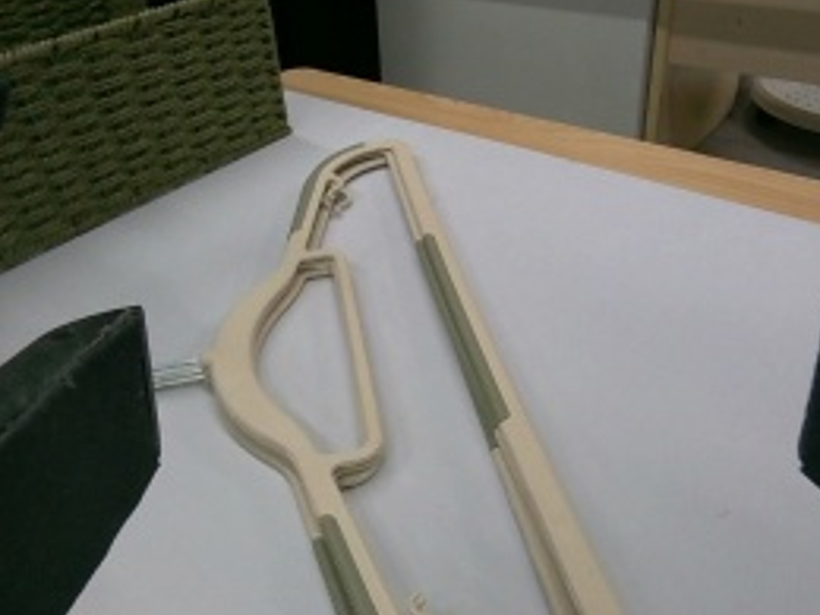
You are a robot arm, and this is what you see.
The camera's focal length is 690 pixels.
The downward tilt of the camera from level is 37°.
